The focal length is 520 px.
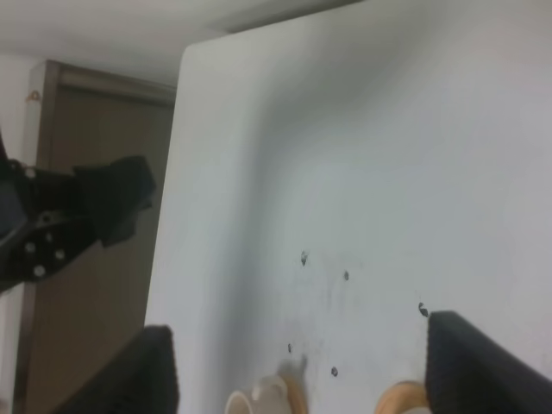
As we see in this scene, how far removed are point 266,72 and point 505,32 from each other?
10.77 inches

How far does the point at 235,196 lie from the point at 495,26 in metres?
0.33

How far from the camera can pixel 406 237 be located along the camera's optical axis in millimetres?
340

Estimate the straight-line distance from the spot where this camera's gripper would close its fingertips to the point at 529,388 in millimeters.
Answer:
52

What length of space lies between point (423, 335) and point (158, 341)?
25.1cm

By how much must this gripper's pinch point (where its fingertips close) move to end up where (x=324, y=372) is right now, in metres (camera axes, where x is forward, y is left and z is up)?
(0.284, -0.033, -0.096)

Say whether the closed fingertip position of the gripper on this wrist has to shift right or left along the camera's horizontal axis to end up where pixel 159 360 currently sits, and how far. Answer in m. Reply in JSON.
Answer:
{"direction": "left", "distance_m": 0.026}

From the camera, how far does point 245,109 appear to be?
553mm

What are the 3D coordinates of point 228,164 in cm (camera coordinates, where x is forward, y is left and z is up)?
(57.9, 5.5, 4.9)

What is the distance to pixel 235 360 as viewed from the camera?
1.738ft

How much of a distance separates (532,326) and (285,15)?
1.372ft

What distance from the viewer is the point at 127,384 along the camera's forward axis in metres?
0.09

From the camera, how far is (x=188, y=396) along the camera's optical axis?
0.62m

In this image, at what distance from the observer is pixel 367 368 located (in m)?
0.36

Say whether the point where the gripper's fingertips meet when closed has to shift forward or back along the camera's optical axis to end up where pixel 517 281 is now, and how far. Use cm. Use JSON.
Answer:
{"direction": "forward", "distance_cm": 15.1}

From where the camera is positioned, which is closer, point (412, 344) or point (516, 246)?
point (516, 246)

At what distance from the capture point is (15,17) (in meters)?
0.72

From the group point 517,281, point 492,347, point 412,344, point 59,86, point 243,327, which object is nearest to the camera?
point 492,347

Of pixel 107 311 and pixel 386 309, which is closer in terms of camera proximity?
pixel 386 309

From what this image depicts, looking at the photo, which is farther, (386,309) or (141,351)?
(386,309)

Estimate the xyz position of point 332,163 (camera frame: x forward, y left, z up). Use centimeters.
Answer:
(41.4, -4.3, 3.6)

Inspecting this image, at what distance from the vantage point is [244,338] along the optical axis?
1.703 feet

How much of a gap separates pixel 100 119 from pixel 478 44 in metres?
0.76

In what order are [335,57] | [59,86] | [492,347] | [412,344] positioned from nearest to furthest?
[492,347]
[412,344]
[335,57]
[59,86]

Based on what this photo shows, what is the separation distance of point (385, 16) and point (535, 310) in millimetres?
219

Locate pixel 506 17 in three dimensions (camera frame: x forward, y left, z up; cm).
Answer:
(28.5, -12.3, 10.2)

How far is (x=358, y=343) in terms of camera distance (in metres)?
0.37
